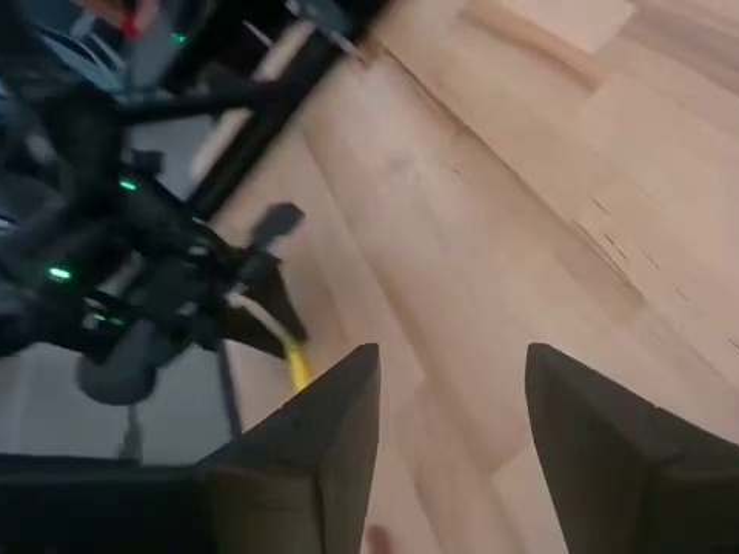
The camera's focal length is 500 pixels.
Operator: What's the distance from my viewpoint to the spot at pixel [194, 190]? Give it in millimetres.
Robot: Approx. 713 millimetres
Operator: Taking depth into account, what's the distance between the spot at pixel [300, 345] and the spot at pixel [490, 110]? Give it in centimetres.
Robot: Approx. 25.9 centimetres
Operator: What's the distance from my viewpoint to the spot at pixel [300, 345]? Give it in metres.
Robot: Approx. 0.457 metres
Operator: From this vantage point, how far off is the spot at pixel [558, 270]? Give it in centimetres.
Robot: Approx. 30.0 centimetres
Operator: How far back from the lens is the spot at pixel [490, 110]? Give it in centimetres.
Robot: Approx. 39.0 centimetres
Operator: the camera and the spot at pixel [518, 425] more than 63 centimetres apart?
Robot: No
